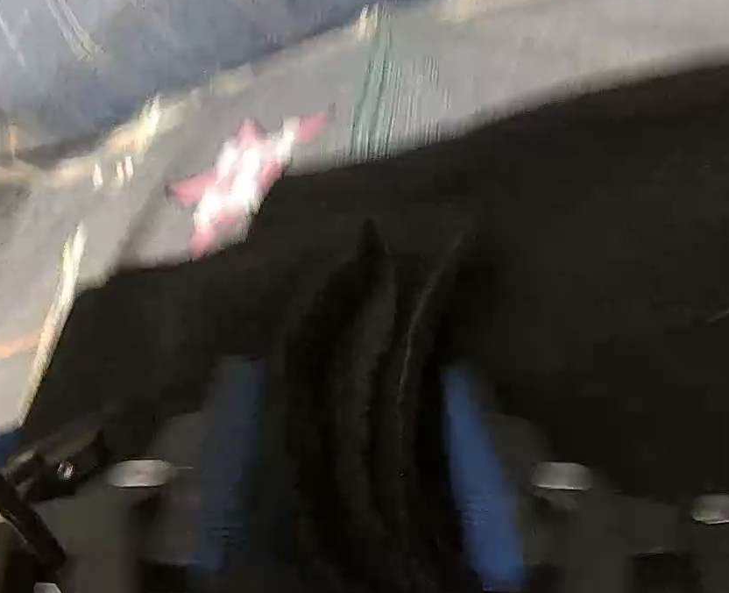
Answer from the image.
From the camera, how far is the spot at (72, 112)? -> 460mm
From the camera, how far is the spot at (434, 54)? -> 249mm
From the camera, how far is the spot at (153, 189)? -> 330mm
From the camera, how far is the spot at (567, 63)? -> 197mm
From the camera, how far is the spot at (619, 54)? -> 185mm
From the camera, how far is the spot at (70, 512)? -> 72mm
